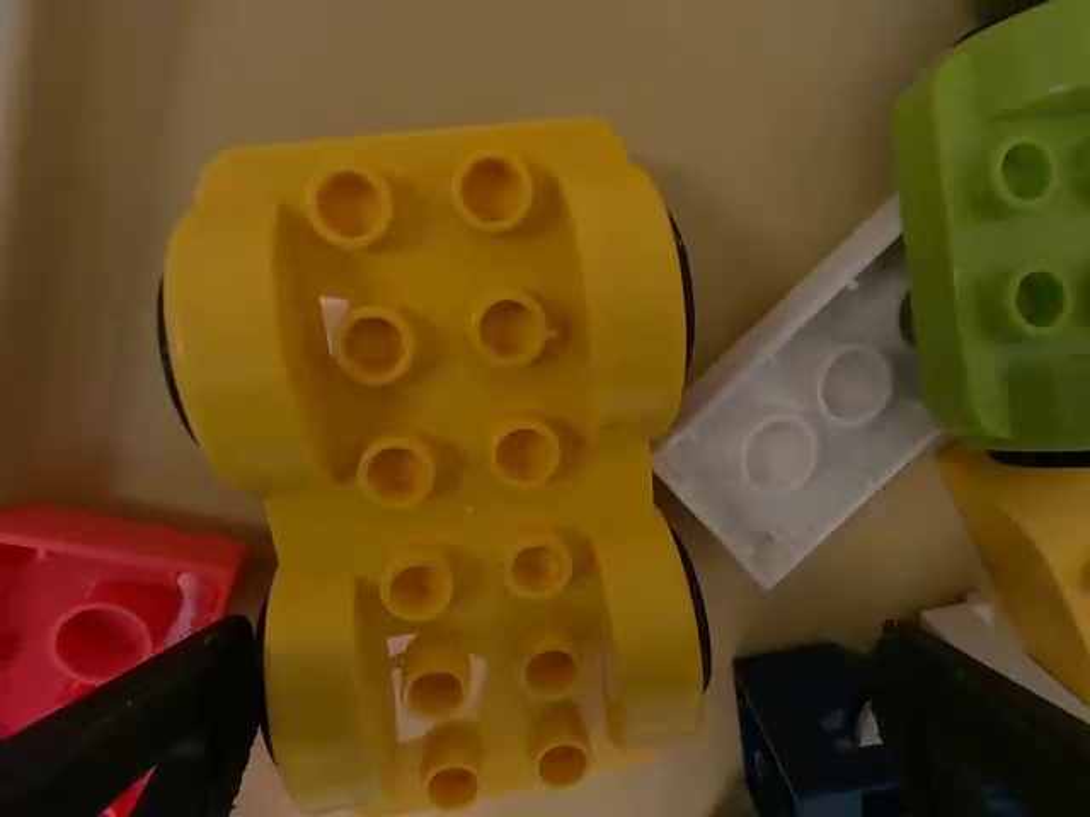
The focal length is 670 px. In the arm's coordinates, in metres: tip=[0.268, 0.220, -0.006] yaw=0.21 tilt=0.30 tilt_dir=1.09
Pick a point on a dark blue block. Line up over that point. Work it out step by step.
Dark blue block: at (791, 722)
Spot straight below the gripper: (563, 656)
Gap right in the image: about 0.041 m
Gap up in the image: about -0.021 m
Image right, in the arm's axes = (cos(yaw), sin(yaw)) = (cos(0.21), sin(0.21)) = (0.978, 0.208)
Image up, in the arm's axes = (-sin(yaw), cos(yaw)) = (-0.208, 0.978)
Move = gap right * image right + gap up * image up = 0.041 * (0.978, 0.208) + (-0.021) * (-0.208, 0.978) = (0.044, -0.012) m
Target = tip + move = (0.268, 0.220) + (0.044, -0.012) = (0.312, 0.208) m
Length of the move = sqrt(0.044^2 + (-0.012)^2) = 0.046 m
Lined up before moving (within 0.02 m)? 0.046 >= 0.02, so no
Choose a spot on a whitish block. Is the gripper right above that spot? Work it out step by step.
Whitish block: at (801, 417)
Spot straight below the gripper: (563, 656)
Gap right in the image: about 0.038 m
Gap up in the image: about 0.032 m
Image right, in the arm's axes = (cos(yaw), sin(yaw)) = (cos(0.21), sin(0.21)) = (0.978, 0.208)
Image up, in the arm's axes = (-sin(yaw), cos(yaw)) = (-0.208, 0.978)
Move = gap right * image right + gap up * image up = 0.038 * (0.978, 0.208) + 0.032 * (-0.208, 0.978) = (0.031, 0.039) m
Target = tip + move = (0.268, 0.220) + (0.031, 0.039) = (0.299, 0.259) m
Length of the move = sqrt(0.031^2 + 0.039^2) = 0.050 m
Lined up (within 0.02 m)? 0.050 >= 0.02, so no
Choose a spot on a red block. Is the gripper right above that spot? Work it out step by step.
Red block: at (94, 630)
Spot straight below the gripper: (563, 656)
Gap right in the image: about -0.063 m
Gap up in the image: about 0.006 m
Image right, in the arm's axes = (cos(yaw), sin(yaw)) = (cos(0.21), sin(0.21)) = (0.978, 0.208)
Image up, in the arm's axes = (-sin(yaw), cos(yaw)) = (-0.208, 0.978)
Move = gap right * image right + gap up * image up = -0.063 * (0.978, 0.208) + 0.006 * (-0.208, 0.978) = (-0.063, -0.007) m
Target = tip + move = (0.268, 0.220) + (-0.063, -0.007) = (0.205, 0.213) m
Length of the move = sqrt((-0.063)^2 + (-0.007)^2) = 0.063 m
Lined up (within 0.02 m)? 0.063 >= 0.02, so no
